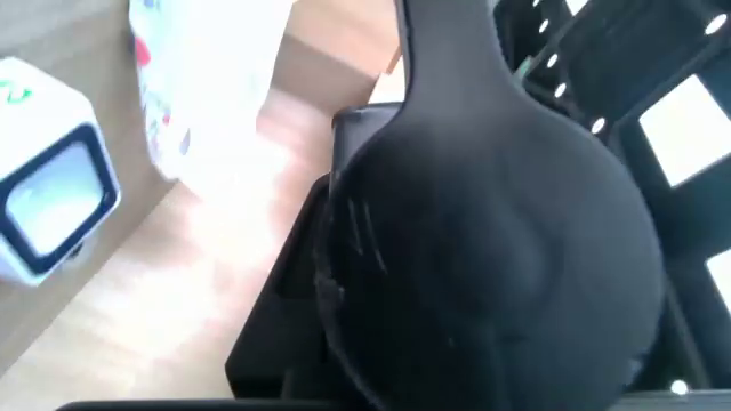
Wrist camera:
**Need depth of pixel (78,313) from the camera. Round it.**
roughly 17 inches

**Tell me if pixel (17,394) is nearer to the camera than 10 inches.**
no

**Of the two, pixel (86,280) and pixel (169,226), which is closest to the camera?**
pixel (86,280)

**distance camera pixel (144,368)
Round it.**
roughly 17 inches

